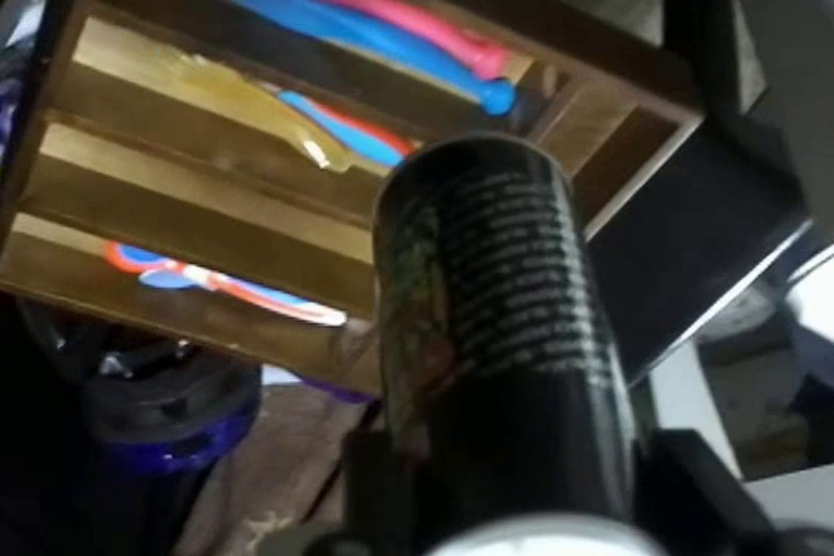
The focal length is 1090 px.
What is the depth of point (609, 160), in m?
0.585
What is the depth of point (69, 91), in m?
0.561
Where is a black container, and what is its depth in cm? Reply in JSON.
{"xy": [506, 395], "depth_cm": 15.9}
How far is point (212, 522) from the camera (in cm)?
139.8
